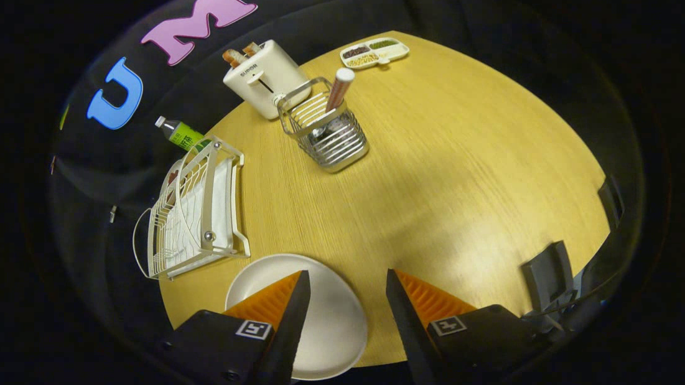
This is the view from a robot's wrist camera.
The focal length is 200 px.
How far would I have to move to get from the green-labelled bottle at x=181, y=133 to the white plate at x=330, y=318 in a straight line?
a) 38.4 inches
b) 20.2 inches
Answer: b
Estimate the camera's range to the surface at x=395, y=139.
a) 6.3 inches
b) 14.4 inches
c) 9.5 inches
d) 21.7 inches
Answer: c
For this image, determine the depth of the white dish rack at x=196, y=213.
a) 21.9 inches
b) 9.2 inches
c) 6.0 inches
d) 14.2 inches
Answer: d
